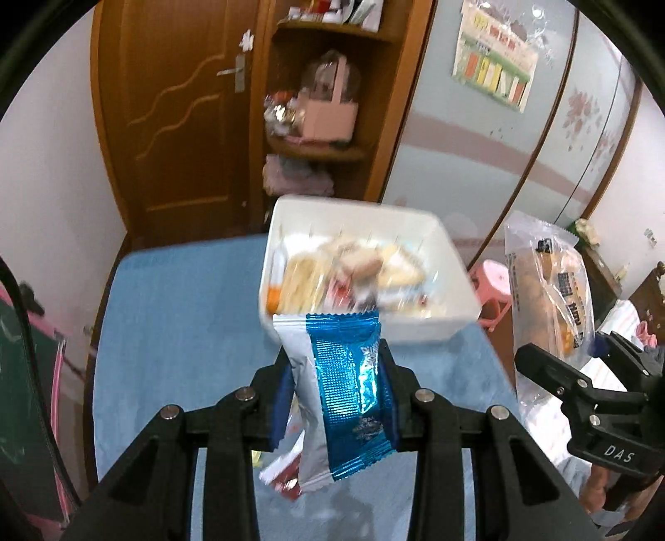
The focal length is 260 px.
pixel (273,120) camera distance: 0.88 m
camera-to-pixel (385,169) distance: 0.72 m
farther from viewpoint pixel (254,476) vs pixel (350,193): pixel (350,193)
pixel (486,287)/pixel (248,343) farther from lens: pixel (486,287)
